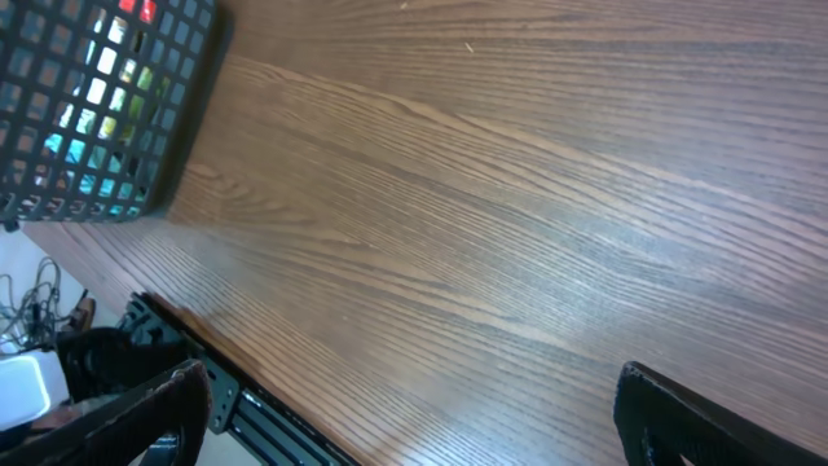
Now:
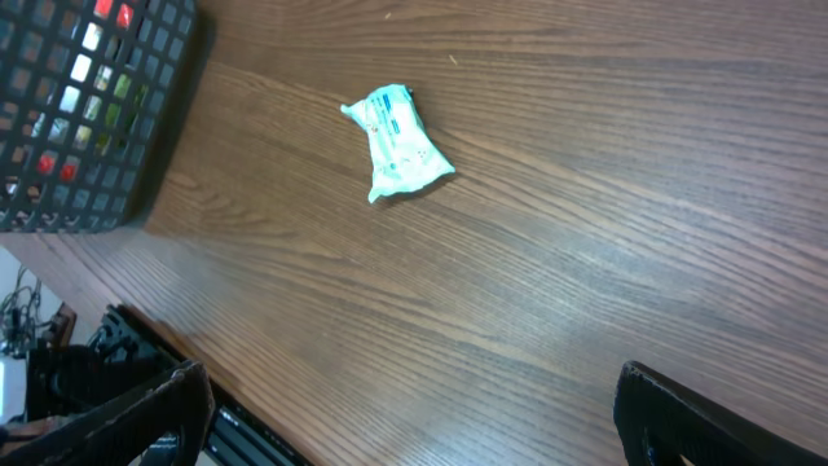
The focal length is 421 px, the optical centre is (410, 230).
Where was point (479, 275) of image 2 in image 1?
[496, 257]
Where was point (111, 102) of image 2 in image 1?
[135, 94]
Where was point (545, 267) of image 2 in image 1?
[562, 249]
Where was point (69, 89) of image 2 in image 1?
[95, 81]
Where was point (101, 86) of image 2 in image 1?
[125, 77]
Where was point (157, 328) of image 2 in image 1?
[180, 314]
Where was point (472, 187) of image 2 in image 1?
[489, 172]
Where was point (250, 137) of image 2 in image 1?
[269, 128]
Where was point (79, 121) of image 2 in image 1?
[105, 111]
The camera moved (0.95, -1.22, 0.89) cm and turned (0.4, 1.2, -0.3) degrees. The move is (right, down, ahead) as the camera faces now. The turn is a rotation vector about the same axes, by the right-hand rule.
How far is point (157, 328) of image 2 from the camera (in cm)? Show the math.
In image 1: (180, 314)
Lens distortion: small
Without the rotation = (180, 314) rotated by (-0.4, -1.2, 0.3) degrees = (168, 317)
Parallax in x = 168 - 157 = 11 px
Pixels from centre = 168 - 410 = -242 px
Depth = (focal length · move right - pixels from centre · move ahead) / parallax = (421 · 0.95 - (-242) · 0.89) / 11 = (399.95 - (-215.38)) / 11 = 615.33 / 11 = 55.9 cm
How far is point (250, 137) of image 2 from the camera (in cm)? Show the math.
In image 1: (269, 128)
Lens distortion: small
Without the rotation = (269, 128) rotated by (-0.4, -1.2, 0.3) degrees = (260, 130)
Parallax in x = 260 - 250 = 10 px
Pixels from centre = 260 - 410 = -150 px
Depth = (focal length · move right - pixels from centre · move ahead) / parallax = (421 · 0.95 - (-150) · 0.89) / 10 = (399.95 - (-133.5)) / 10 = 533.45 / 10 = 53.3 cm
